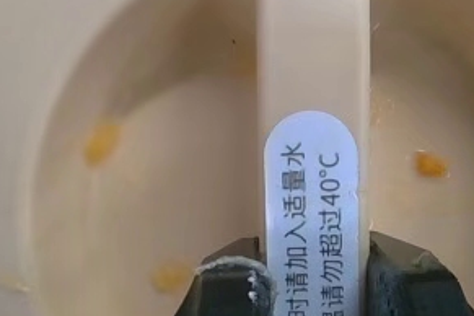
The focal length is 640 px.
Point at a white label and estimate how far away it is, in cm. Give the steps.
Pixel: (311, 248)
Edges: (266, 256), (359, 254)
Size in the image = √((359 − 266)² + (256 − 254)²) = 93 px
True size ≈ 1.3 cm
Depth = focal length × true size / size in the image = 640 × 1.3 / 93 = 8.9 cm
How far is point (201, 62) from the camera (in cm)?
11.2
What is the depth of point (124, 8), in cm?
10.0
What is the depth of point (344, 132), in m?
0.092
